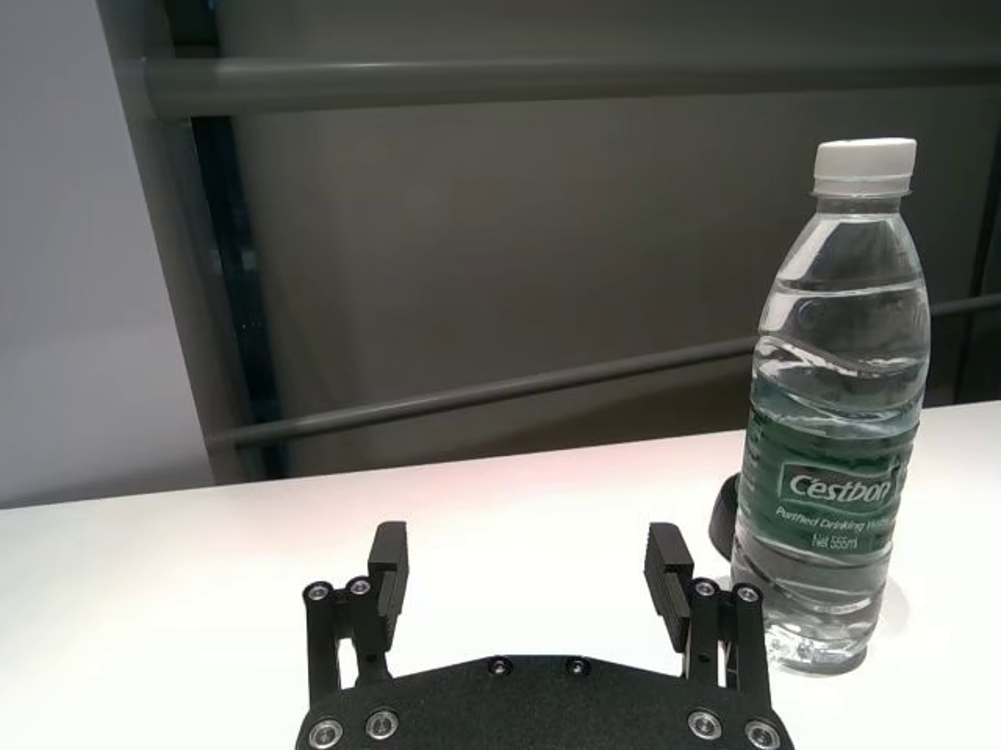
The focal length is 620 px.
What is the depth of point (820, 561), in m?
0.25
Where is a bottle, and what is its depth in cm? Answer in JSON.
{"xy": [842, 344], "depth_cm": 22.2}
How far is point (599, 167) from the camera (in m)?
0.89
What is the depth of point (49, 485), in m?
0.46
